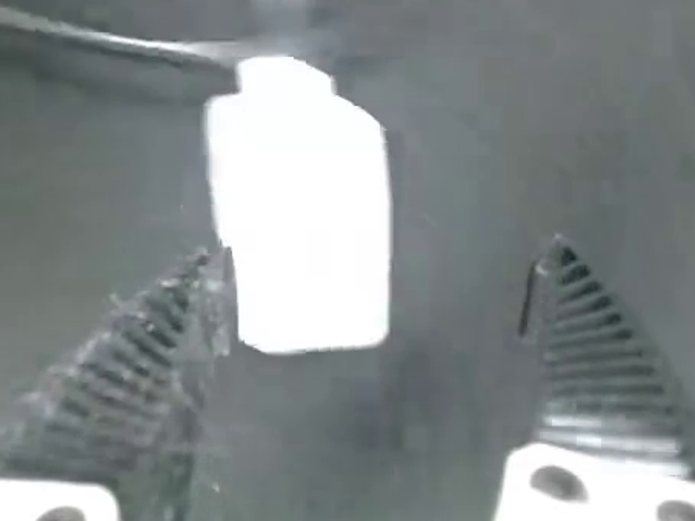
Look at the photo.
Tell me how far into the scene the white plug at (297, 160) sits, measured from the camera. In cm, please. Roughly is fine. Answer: Approximately 16cm.
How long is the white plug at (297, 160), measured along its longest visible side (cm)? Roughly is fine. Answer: Looks like 7cm.
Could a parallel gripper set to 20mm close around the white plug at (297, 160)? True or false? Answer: false
